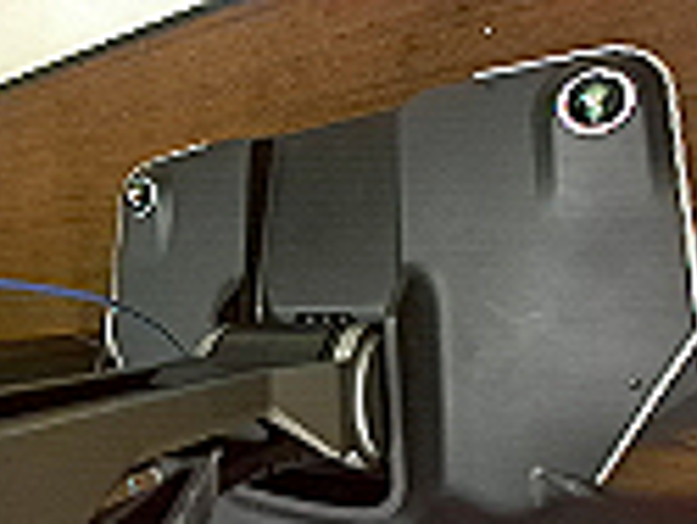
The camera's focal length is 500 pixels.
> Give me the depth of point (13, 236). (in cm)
around 109 centimetres
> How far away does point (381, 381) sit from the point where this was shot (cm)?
around 44 centimetres
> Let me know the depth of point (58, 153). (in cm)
around 107 centimetres
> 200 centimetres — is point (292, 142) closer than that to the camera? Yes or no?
yes
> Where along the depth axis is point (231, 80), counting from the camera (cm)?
around 85 centimetres
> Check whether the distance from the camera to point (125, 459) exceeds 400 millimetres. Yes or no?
no
